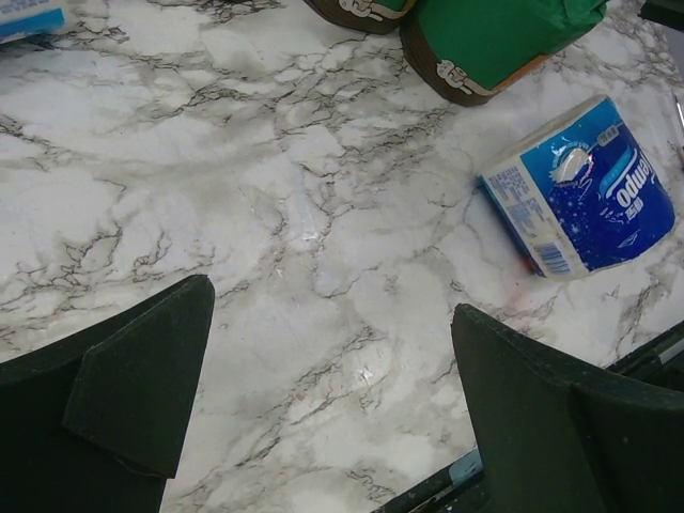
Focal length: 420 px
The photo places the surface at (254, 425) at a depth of 10.3 inches.
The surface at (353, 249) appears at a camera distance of 12.3 inches.
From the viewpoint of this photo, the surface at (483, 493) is 12.5 inches away.
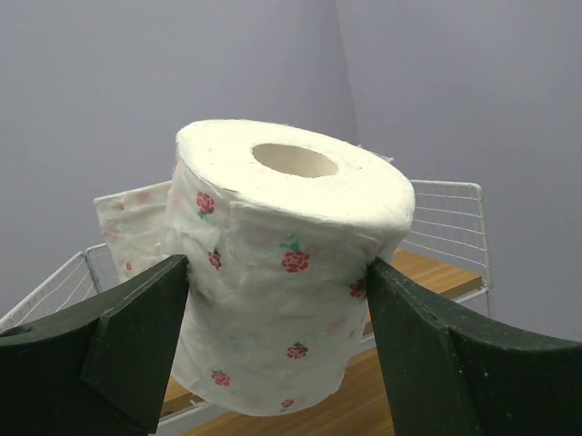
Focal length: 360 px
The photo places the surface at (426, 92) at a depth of 20.5 inches.
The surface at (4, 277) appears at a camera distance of 19.0 inches.
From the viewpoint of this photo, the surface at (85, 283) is 13.0 inches away.
